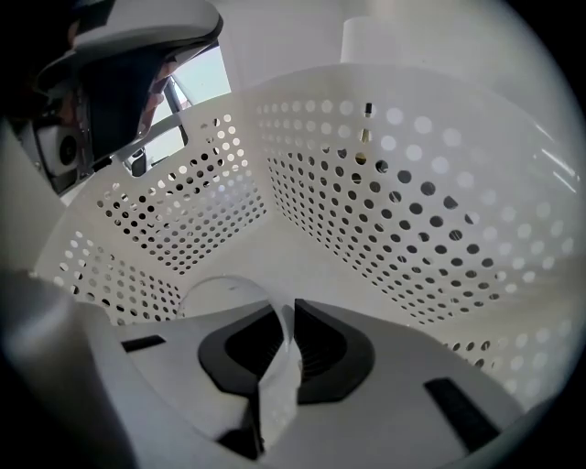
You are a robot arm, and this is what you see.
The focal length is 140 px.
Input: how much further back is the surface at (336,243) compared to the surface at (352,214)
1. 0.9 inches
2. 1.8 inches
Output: 2
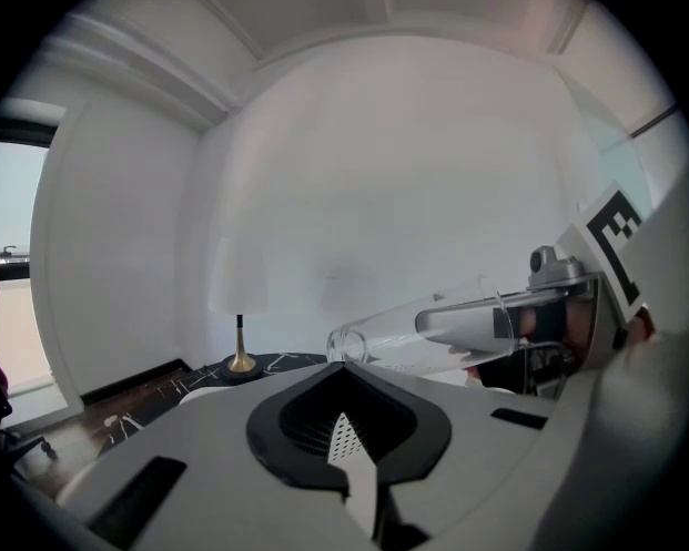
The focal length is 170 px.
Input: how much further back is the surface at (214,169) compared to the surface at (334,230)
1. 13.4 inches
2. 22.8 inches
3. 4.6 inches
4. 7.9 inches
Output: 4
